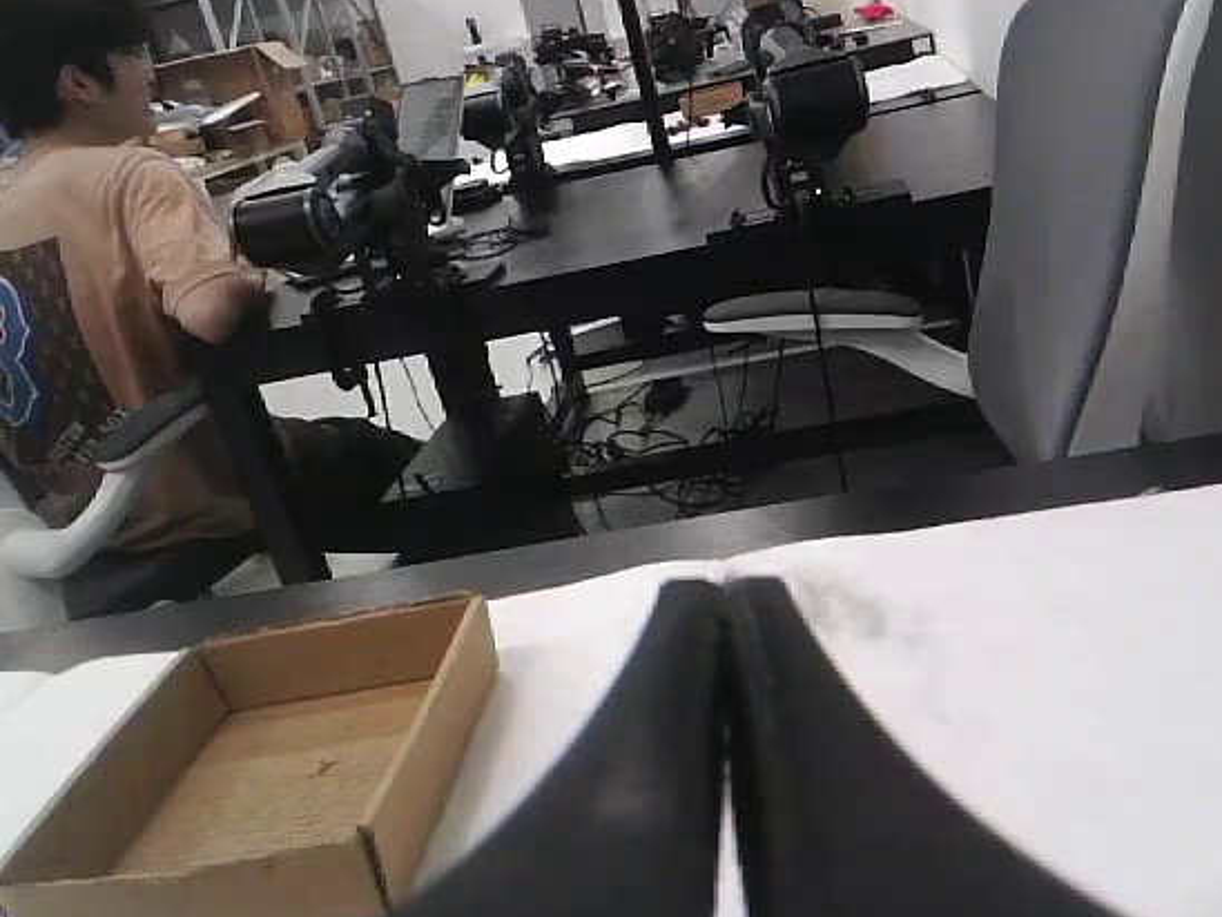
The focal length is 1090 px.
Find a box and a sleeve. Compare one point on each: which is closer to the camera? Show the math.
Box: pixel (264, 799), depth ≈ 48.1 cm
Sleeve: pixel (170, 219), depth ≈ 144.4 cm
Comparison: 48.1 < 144.4
Answer: box
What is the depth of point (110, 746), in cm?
47.7
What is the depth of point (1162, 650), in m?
0.45
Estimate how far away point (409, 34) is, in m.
5.58
